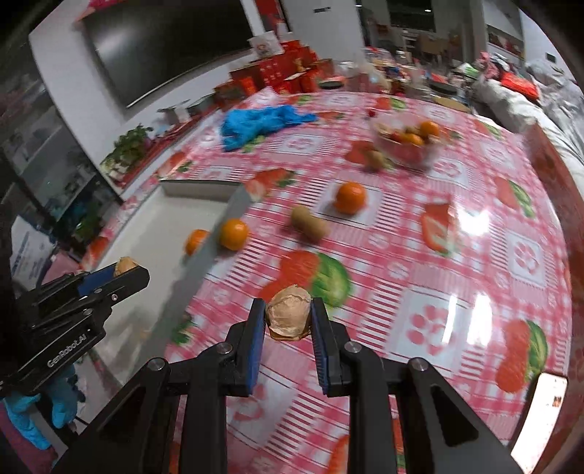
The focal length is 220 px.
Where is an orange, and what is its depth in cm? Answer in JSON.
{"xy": [351, 194], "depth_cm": 23.2}
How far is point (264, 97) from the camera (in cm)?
55.9
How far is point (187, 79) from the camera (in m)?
1.497
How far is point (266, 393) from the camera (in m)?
0.162
